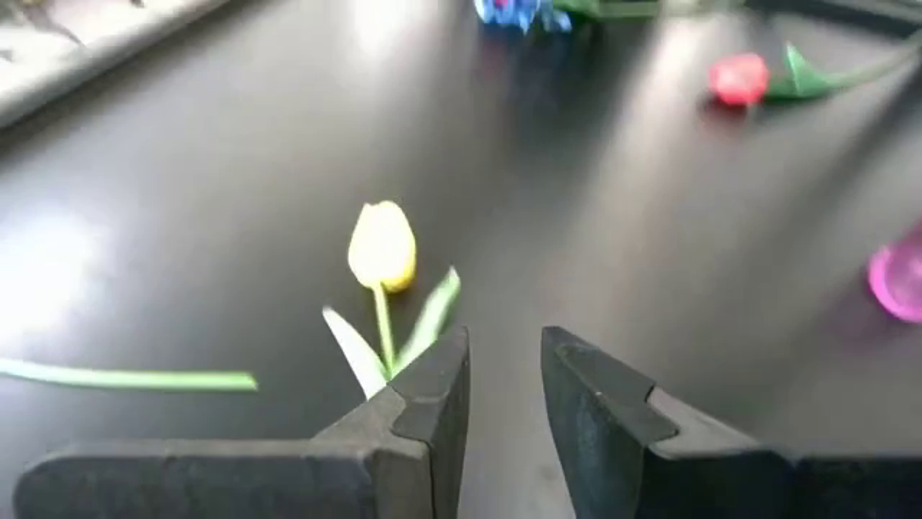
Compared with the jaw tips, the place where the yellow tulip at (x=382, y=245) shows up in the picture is higher.
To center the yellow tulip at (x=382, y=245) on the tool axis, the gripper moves 5.8 cm left and 2.6 cm down.
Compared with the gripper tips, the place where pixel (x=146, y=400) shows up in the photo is lower.
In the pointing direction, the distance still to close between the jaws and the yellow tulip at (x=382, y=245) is 15.7 cm.
